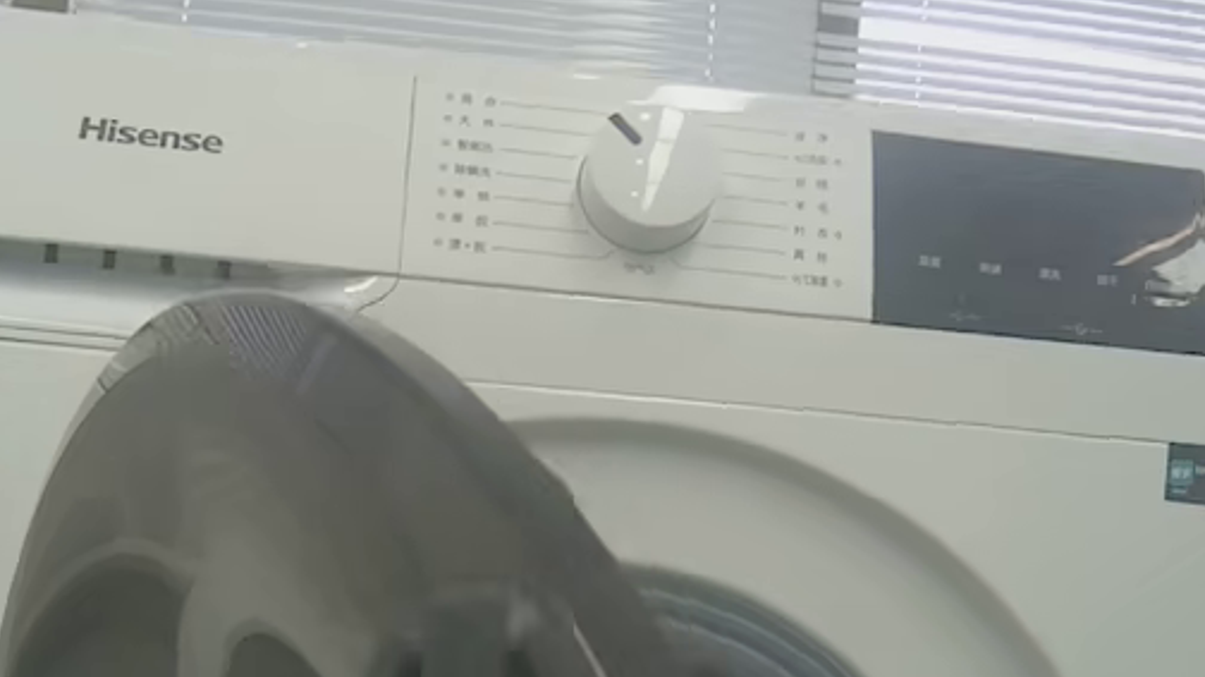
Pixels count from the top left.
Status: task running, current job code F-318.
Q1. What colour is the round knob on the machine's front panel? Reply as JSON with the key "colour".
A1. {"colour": "white"}

Q2. the control dial @ x=649, y=180 how wide
Report lengths in centimeters.
A2. 5

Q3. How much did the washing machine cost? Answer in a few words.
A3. Can't tell from the photo.

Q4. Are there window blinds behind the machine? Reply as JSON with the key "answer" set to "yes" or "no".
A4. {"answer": "yes"}

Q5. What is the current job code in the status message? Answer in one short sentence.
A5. The current job code is F-318.

